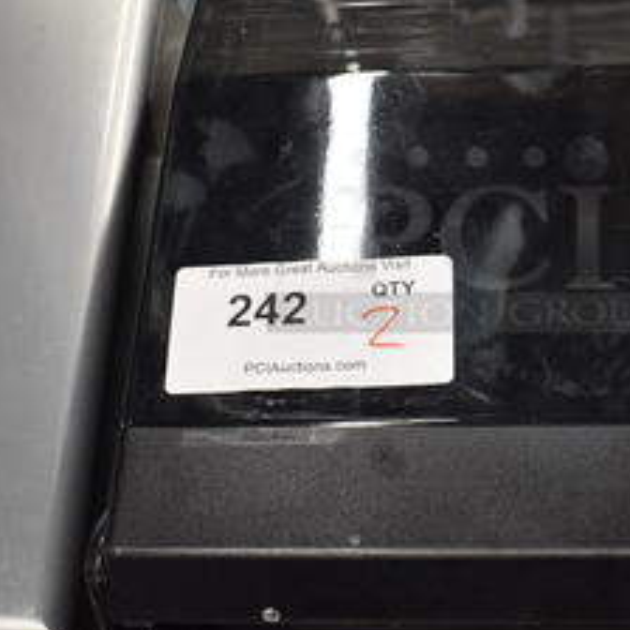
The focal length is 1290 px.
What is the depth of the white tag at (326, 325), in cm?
46.0
